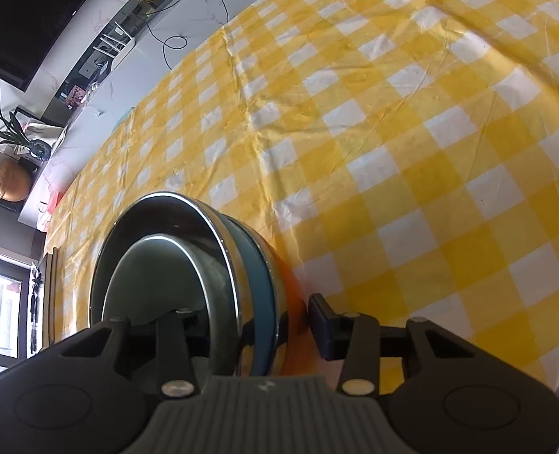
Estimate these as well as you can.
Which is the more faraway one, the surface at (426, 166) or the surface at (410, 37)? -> The farther one is the surface at (410, 37).
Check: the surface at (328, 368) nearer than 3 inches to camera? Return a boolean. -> False
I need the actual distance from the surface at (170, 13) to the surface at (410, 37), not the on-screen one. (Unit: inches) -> About 53.1 inches.
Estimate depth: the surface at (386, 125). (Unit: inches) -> The depth is 8.0 inches.
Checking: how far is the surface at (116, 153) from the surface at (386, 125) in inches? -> It comes to 17.8 inches.
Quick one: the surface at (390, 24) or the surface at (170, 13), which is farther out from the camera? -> The farther one is the surface at (170, 13).
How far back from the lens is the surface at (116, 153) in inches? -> 18.5 inches from the camera.
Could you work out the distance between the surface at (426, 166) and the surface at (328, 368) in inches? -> I'd say 5.3 inches.
